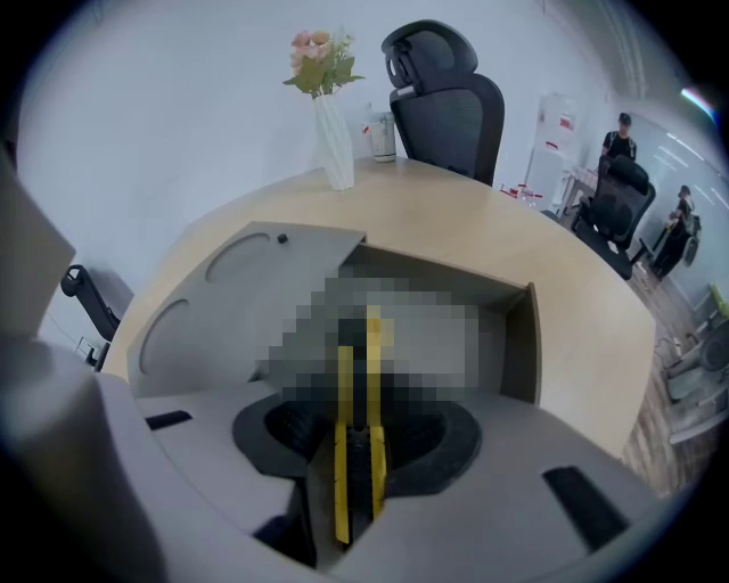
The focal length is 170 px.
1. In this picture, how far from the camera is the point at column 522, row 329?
0.087 m
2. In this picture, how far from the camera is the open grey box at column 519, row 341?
0.086 m
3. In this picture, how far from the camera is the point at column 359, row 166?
0.545 m
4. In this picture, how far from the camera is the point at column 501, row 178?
0.884 m
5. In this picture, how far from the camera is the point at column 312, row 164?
0.638 m
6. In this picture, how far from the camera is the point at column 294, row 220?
0.308 m
